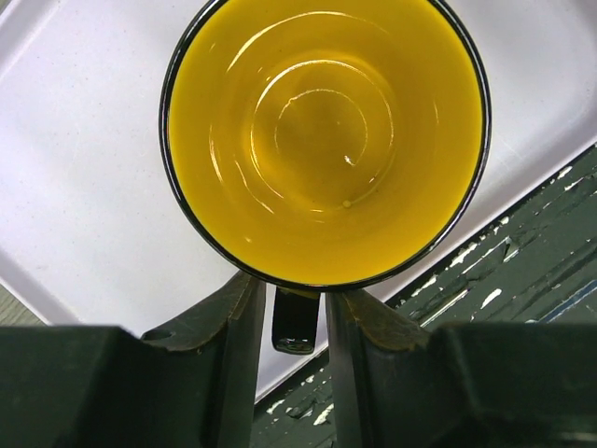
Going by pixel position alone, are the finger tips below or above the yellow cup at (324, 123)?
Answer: Below.
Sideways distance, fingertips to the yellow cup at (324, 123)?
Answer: 1.2 centimetres to the right.
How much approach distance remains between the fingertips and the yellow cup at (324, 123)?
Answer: 4.5 centimetres.
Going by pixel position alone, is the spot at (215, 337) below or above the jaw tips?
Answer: Below.
